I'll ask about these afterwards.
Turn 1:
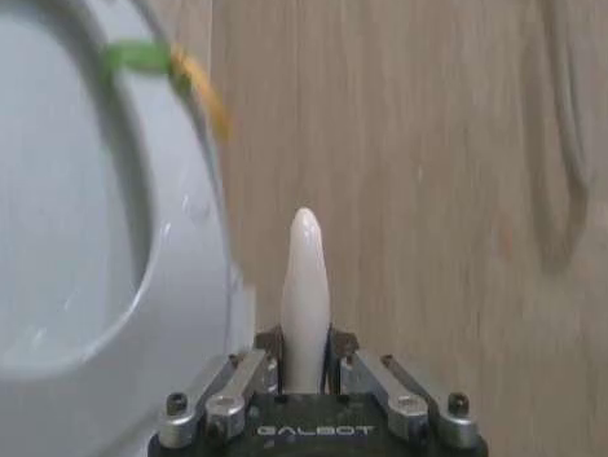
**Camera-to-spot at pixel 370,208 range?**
0.697m

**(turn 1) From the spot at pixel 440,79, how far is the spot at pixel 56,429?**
0.597m

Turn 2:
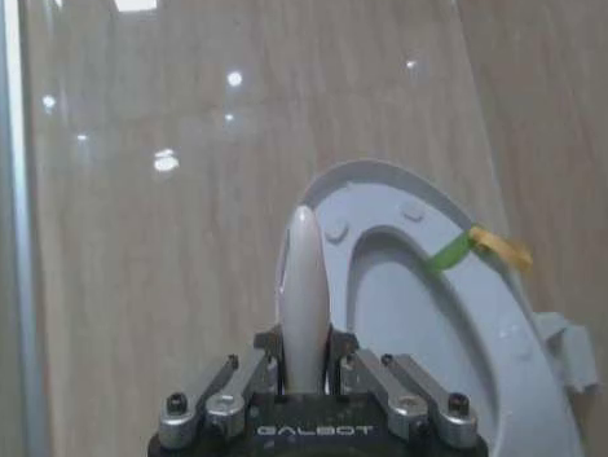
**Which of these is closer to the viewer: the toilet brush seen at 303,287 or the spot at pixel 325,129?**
the toilet brush seen at 303,287

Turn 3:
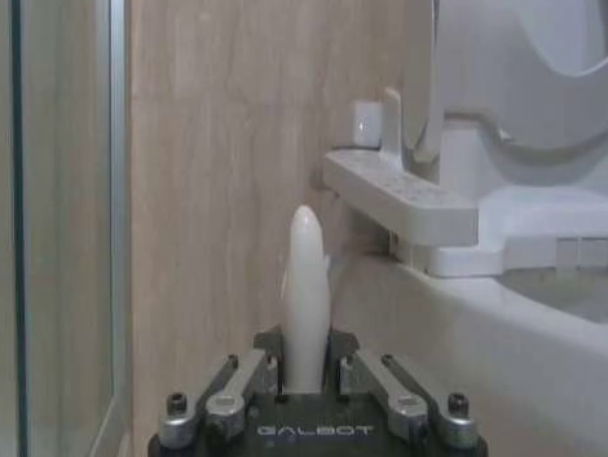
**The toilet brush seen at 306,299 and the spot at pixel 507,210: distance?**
0.439m

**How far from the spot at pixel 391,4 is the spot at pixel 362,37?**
0.078m

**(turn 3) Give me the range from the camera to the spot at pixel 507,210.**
0.537m

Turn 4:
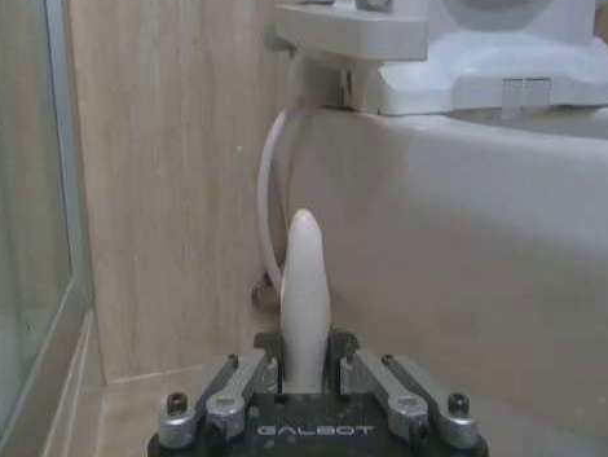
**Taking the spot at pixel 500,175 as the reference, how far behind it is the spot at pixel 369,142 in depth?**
0.128m

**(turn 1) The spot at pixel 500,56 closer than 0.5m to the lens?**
no

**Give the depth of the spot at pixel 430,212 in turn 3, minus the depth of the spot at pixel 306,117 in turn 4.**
-0.265m

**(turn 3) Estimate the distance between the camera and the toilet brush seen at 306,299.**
0.183m

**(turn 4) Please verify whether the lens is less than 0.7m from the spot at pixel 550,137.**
yes

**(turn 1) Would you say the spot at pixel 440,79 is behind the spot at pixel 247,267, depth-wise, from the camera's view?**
no

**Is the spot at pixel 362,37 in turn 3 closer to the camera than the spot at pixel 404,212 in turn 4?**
no

